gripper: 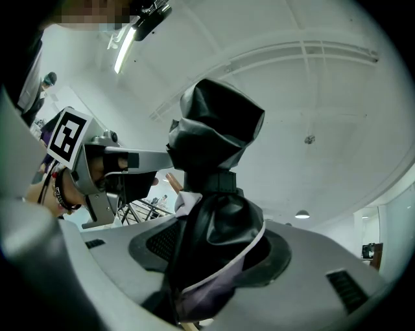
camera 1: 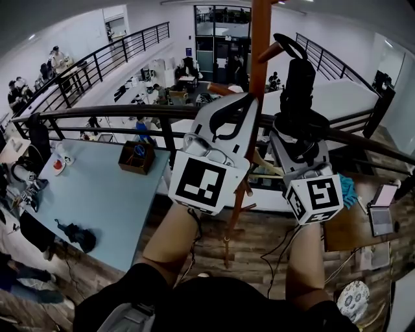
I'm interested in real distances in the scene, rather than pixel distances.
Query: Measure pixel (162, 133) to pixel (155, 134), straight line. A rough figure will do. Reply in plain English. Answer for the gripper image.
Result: They're about 31cm apart.
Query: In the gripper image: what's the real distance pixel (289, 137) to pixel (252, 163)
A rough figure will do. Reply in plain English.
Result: ~143cm
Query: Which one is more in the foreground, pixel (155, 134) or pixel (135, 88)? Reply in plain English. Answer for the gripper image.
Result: Pixel (135, 88) is nearer the lens.
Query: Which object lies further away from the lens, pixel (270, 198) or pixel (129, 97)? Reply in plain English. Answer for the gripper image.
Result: It's pixel (270, 198).
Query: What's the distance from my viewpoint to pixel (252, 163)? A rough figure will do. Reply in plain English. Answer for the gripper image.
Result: It's about 313cm away.
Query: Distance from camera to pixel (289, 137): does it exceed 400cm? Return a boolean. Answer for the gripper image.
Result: false
